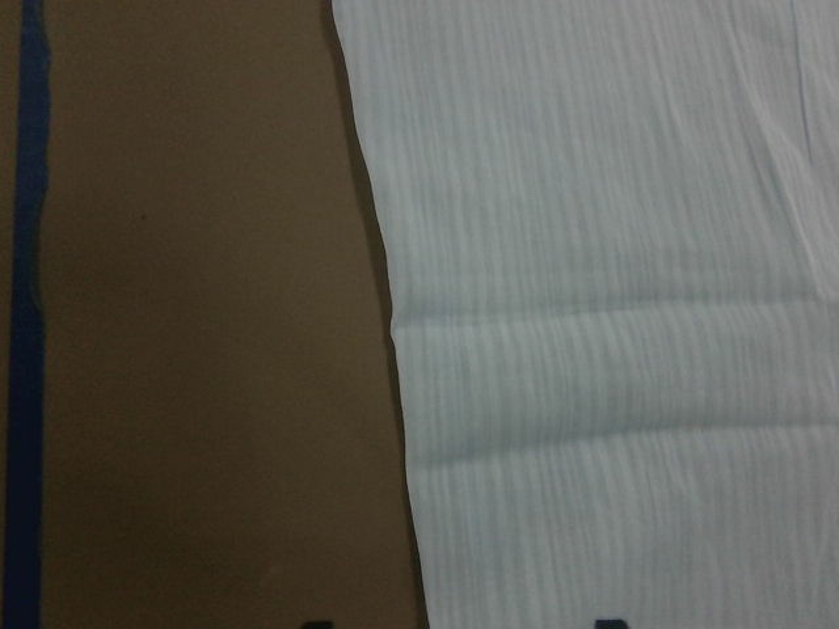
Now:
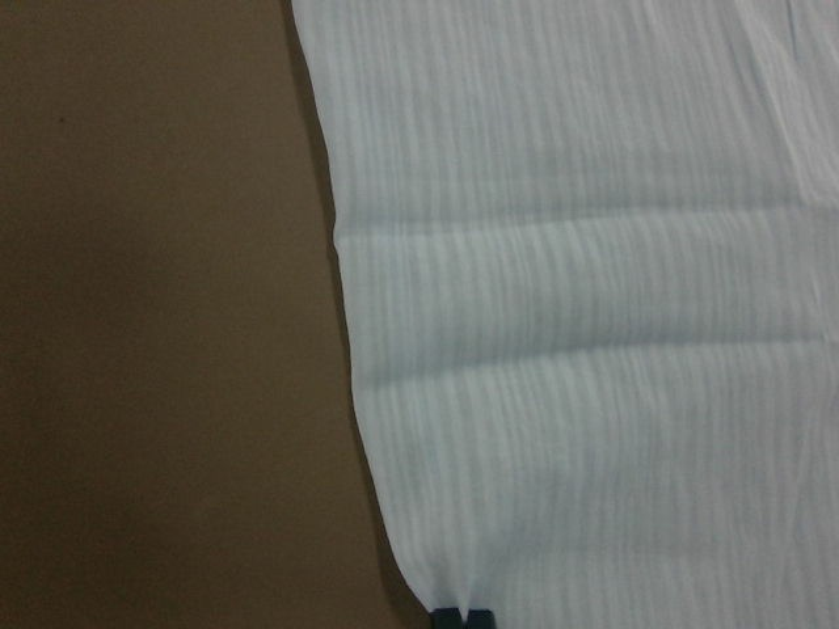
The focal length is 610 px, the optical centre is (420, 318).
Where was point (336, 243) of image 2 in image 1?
[393, 334]
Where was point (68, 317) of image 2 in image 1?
[152, 403]
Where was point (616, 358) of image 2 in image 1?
[649, 442]
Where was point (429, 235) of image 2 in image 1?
[476, 326]
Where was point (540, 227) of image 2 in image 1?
[578, 319]
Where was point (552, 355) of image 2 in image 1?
[590, 440]
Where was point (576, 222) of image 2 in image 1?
[610, 314]
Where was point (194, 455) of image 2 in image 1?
[265, 532]
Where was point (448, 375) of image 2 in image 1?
[496, 459]
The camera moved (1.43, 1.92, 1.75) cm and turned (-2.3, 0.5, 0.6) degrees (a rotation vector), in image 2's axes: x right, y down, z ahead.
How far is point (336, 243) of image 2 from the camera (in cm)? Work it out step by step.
Same point in image 1: (393, 334)
Lens distortion: small
Corrected for the turn = (393, 334) rotated by (2.3, -0.5, -0.6) degrees = (388, 310)
Disparity in y = 310 − 243 = 67 px
Pixels from centre = 310 − 318 = -8 px
Depth = (focal length × move down − pixels from centre × move ahead) ÷ disparity = (610 × 1.92 − (-8) × 1.75) ÷ 67 = (1171.2 − (-14)) ÷ 67 = 1185.2 ÷ 67 = 17.7 cm
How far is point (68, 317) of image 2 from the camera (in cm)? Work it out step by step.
Same point in image 1: (152, 403)
Lens distortion: small
Corrected for the turn = (152, 403) rotated by (2.3, -0.5, -0.6) degrees = (148, 381)
Disparity in x = 148 − 68 = 80 px
Pixels from centre = 148 − 420 = -272 px
Depth = (focal length × move right − pixels from centre × move ahead) ÷ disparity = (610 × 1.43 − (-272) × 1.75) ÷ 80 = (872.3 − (-476)) ÷ 80 = 1348.3 ÷ 80 = 16.9 cm
